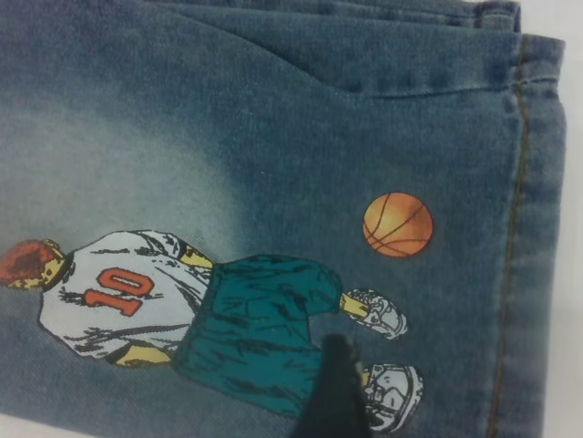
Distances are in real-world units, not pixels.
Prompt: If I drew a straight line from point [581, 328] to point [581, 182], how long would it be?
Response: 56mm

Prompt: How far is point [581, 182] from where the picture was taken?
Response: 217mm

Prompt: Say the depth of point [581, 328].
Response: 203mm

Prompt: Guess how far point [243, 216] is from the lens.
Response: 213mm

